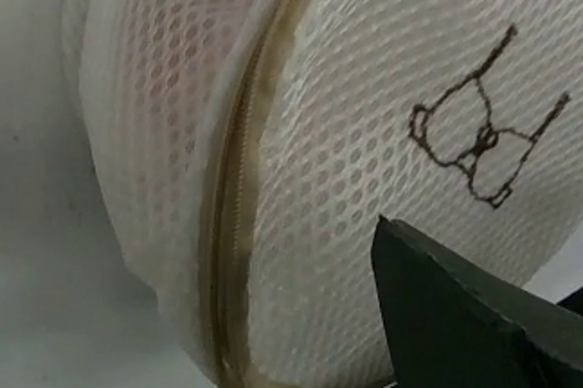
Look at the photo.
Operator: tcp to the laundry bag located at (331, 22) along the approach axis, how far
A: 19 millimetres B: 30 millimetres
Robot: B
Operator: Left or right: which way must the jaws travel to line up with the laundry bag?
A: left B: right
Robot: B
